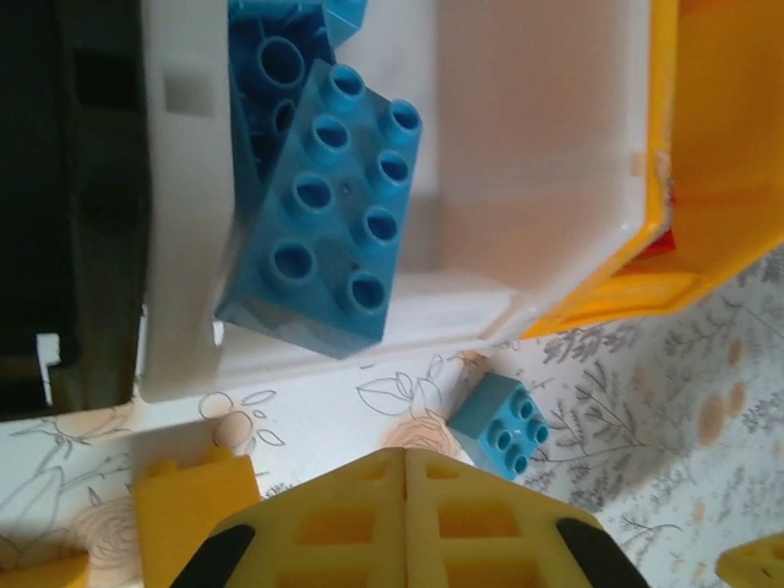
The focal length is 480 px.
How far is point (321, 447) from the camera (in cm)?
16.9
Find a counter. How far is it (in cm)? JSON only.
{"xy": [686, 404], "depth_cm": 31.6}
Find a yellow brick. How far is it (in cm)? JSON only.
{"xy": [190, 507], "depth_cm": 12.7}
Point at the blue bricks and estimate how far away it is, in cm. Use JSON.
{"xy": [321, 233], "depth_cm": 9.8}
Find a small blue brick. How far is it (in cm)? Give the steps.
Location: (500, 424)
Edge pixels: (467, 398), (534, 452)
Apparent span = √((534 − 467)² + (452 − 398)²) = 86 px
Real span ≈ 3.7 cm
Depth = focal length × real span / apparent span = 480 × 3.7 / 86 = 20.7 cm
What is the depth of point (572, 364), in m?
0.24
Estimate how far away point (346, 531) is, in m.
0.07
